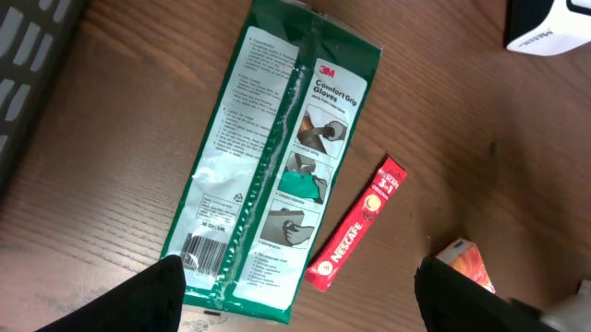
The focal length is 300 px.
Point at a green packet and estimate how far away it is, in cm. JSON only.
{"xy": [302, 67], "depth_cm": 28.3}
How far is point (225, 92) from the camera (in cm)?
27.0
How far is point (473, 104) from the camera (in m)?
0.359
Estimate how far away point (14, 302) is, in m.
0.244
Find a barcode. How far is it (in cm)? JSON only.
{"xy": [204, 250], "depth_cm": 26.8}
